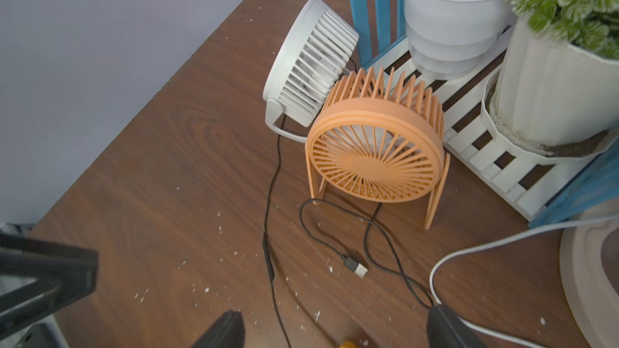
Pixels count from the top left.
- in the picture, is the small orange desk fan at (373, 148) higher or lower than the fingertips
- higher
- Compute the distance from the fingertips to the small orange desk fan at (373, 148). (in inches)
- 6.0 in
